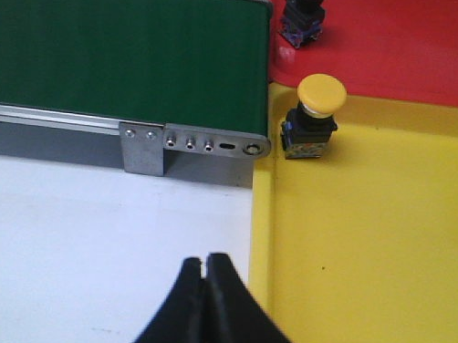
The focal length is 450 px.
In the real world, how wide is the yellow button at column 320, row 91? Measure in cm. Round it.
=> 4 centimeters
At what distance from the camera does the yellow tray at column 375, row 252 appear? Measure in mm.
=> 358 millimeters
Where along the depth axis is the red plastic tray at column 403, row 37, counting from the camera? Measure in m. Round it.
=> 0.50 meters
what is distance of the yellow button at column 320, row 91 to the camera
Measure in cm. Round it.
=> 35 centimeters
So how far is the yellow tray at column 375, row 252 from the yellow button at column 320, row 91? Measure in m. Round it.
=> 0.13 meters
